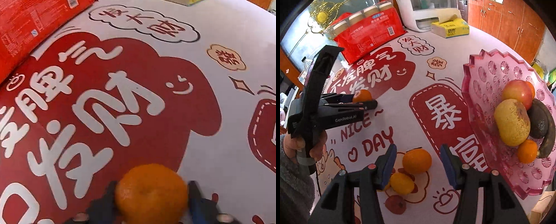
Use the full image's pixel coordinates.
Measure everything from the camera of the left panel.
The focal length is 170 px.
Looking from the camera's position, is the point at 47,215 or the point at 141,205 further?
the point at 47,215

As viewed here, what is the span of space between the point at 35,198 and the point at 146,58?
7.45 inches

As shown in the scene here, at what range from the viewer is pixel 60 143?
14.5 cm

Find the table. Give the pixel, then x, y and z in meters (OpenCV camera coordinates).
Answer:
[235,70], at (0.121, -0.058, 0.189)

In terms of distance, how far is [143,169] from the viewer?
0.323 ft

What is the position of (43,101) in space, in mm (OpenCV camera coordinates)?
(-108, -17, 176)

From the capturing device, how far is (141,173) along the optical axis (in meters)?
0.096

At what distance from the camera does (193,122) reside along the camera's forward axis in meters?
0.150

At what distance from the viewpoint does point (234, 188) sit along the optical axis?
0.374 ft

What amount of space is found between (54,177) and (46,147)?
3.2 centimetres

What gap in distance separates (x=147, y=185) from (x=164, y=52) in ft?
0.555

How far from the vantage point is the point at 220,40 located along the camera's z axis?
8.94 inches

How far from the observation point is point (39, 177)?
12.8 cm

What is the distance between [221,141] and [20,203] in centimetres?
19.6

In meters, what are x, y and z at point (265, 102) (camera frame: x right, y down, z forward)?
(0.147, -0.019, 0.162)

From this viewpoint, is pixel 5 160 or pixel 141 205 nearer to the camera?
pixel 141 205

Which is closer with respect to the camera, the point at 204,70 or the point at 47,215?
the point at 47,215

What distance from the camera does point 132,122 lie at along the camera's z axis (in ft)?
0.501
